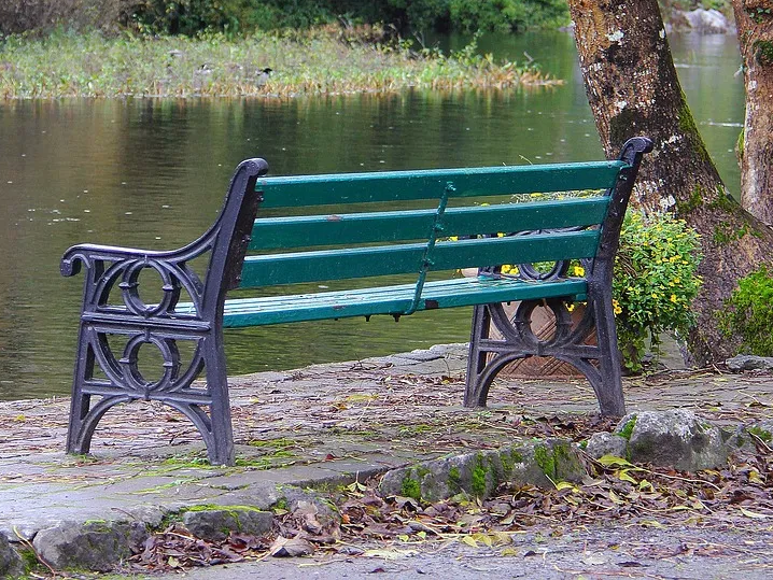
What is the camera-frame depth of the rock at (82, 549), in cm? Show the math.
Edges: (31, 540), (143, 539)
Physical span across the view ≈ 29.6 cm
Apparent span = √((143 - 31)² + (540 - 539)²) = 112 px
Focal length ≈ 3260 px
Depth = focal length · physical span / apparent span = 3260 · 29.6 / 112 = 861.6 cm
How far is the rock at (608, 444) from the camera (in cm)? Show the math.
Edges: (583, 446), (628, 445)
Physical span across the view ≈ 14.8 cm
Apparent span = √((628 - 583)² + (446 - 445)²) = 45 px
Depth = focal length · physical span / apparent span = 3260 · 14.8 / 45 = 1072.2 cm
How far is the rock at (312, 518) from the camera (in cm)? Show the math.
Edges: (291, 517), (340, 517)
Physical span across the view ≈ 14.4 cm
Apparent span = 340 - 291 = 49 px
Depth = focal length · physical span / apparent span = 3260 · 14.4 / 49 = 958.0 cm
